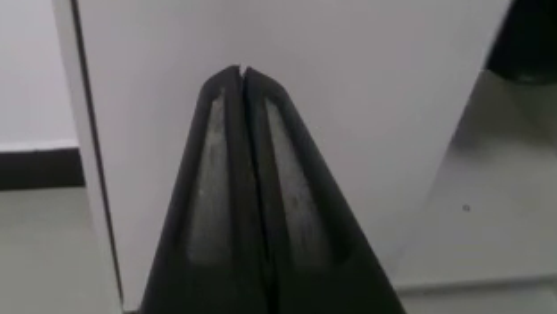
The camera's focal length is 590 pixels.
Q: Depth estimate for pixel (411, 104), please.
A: 380 millimetres
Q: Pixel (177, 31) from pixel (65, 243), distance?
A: 491 millimetres
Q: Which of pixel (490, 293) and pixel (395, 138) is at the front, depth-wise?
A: Pixel (395, 138)
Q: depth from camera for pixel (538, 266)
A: 609 millimetres
